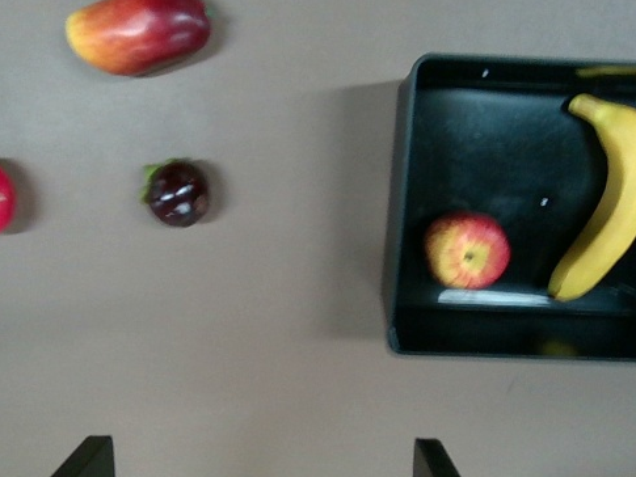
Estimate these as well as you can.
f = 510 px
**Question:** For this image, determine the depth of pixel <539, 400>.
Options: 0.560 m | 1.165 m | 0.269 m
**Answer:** 0.560 m

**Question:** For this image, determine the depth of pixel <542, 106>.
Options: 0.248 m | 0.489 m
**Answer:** 0.489 m

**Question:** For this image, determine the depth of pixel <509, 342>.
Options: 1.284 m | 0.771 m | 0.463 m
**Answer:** 0.463 m

